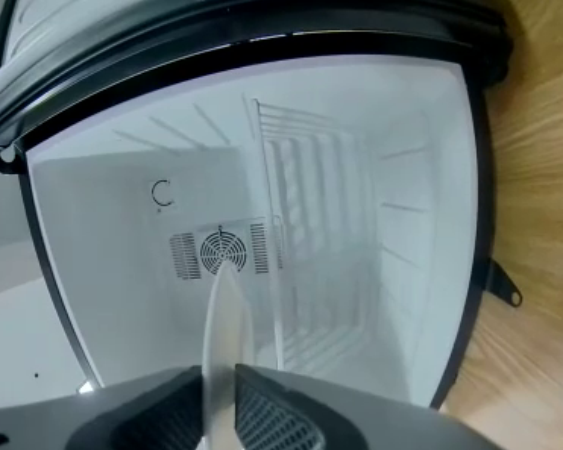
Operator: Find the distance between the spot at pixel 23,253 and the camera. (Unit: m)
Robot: Maybe 0.642 m.
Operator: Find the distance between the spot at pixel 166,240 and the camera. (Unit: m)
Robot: Maybe 0.372 m.
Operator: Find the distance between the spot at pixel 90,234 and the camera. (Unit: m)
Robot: Maybe 0.224 m.
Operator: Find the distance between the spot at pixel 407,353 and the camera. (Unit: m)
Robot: Maybe 0.266 m.
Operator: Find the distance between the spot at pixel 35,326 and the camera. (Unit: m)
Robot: Maybe 1.364 m.
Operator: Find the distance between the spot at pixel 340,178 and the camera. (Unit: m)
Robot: Maybe 0.372 m.
